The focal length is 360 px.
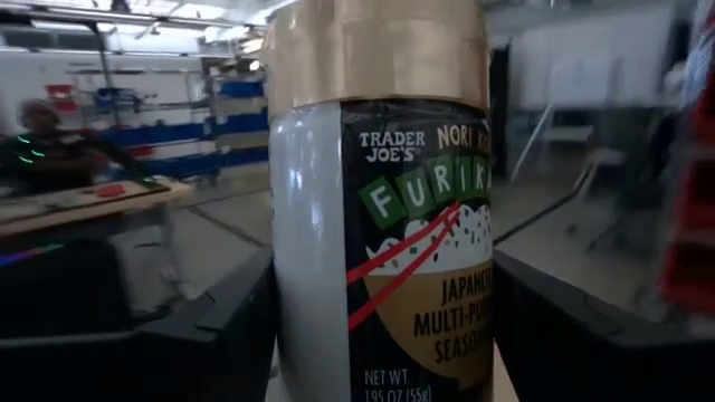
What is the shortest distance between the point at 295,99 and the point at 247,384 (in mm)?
58

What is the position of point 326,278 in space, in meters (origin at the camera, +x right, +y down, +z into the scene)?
(-0.007, 0.015, 0.075)

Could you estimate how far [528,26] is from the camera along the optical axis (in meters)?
4.044

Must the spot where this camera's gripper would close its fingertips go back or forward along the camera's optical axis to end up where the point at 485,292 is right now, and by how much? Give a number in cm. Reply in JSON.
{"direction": "back", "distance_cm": 2.7}

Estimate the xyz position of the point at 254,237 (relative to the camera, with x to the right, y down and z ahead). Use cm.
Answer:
(-99.9, 30.7, 341.4)

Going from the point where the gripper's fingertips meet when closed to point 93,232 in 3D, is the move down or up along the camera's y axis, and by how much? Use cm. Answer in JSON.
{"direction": "down", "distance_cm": 13.2}

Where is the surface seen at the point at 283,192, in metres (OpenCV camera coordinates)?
(-0.018, -0.003, 0.083)

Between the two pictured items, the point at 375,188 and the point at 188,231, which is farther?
the point at 188,231

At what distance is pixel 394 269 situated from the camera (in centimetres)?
7.3

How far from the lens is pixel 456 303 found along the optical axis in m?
0.076

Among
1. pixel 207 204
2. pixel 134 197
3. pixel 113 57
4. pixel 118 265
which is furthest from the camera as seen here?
pixel 207 204

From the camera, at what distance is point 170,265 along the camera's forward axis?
97.20 inches

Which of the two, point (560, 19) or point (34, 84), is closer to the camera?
point (34, 84)

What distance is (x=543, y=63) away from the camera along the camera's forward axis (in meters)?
4.032

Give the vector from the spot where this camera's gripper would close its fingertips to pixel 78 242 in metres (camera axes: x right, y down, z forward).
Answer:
(-1.453, 0.177, 1.727)

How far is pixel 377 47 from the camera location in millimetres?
73

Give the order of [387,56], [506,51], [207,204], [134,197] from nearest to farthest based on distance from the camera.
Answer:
1. [387,56]
2. [134,197]
3. [506,51]
4. [207,204]

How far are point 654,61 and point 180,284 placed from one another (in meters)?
4.652

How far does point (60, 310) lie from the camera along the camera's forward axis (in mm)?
1560

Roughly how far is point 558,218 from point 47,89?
201.05 inches

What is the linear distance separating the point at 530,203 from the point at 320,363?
4183mm

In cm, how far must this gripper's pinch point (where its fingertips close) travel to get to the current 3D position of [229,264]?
297.3

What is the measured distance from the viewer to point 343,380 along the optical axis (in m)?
0.075

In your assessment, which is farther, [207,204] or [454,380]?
[207,204]

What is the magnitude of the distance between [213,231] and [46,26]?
260.8 centimetres

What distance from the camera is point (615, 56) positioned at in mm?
3668

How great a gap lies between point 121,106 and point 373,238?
4.708 m
